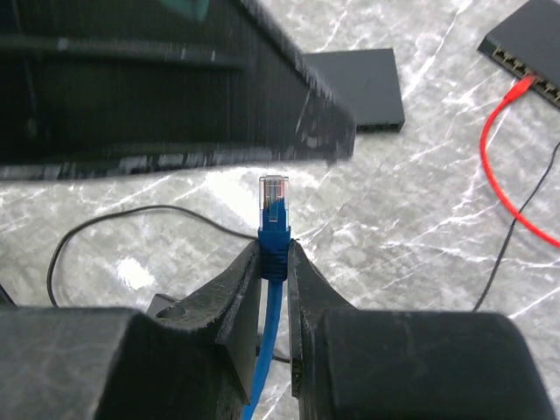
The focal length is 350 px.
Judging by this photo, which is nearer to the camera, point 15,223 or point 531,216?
point 531,216

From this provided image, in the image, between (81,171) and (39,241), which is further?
(39,241)

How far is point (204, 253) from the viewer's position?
36.0 centimetres

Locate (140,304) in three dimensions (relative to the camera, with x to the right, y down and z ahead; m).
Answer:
(-0.148, 0.098, 0.347)

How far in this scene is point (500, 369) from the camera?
0.100 feet

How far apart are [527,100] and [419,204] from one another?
0.189 m

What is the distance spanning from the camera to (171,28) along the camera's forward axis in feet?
0.239

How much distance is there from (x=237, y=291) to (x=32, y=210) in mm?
405

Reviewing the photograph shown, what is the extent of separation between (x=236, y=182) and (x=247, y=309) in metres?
0.299

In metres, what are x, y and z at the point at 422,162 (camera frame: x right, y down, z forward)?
(0.150, -0.051, 0.380)

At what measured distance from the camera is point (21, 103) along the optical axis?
2.58 inches

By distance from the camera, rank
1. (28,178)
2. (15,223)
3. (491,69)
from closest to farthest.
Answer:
(28,178) → (15,223) → (491,69)

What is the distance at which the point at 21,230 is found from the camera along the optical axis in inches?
14.96

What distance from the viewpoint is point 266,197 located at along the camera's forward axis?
0.449 ft

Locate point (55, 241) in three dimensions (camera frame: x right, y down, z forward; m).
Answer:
(-0.253, 0.036, 0.374)

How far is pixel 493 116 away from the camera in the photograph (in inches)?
15.26

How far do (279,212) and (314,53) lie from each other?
1.071 feet

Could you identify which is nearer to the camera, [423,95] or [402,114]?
[402,114]

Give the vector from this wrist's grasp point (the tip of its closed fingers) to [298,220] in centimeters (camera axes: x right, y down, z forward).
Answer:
(1.8, -0.5, 21.7)

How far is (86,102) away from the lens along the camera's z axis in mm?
72

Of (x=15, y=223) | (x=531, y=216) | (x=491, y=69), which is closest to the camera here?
(x=531, y=216)

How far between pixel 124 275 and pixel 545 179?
45.9cm

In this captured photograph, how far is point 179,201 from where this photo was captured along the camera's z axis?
381 mm

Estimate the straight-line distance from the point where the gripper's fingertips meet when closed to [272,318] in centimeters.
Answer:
3.0

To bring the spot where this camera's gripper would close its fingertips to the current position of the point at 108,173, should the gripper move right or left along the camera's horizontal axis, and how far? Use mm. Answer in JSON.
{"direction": "left", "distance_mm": 32}

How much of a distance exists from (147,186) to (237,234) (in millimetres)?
120

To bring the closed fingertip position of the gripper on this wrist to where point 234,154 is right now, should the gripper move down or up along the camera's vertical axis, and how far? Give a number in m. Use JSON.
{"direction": "up", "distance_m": 0.032}
